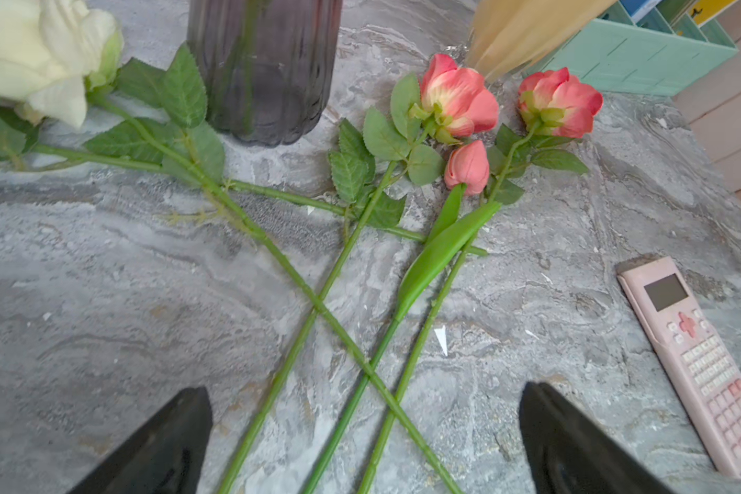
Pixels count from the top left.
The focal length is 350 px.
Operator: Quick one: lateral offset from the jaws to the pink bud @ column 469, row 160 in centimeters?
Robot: 8.6 cm right
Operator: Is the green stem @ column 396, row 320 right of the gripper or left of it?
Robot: Right
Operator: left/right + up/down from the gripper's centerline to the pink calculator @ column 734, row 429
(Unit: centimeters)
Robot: 31.1 cm right / 20.6 cm down
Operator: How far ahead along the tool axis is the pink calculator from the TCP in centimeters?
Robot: 11.7 cm
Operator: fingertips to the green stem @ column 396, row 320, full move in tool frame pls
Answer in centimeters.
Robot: 2.1 cm right / 8.9 cm down / 11.6 cm forward
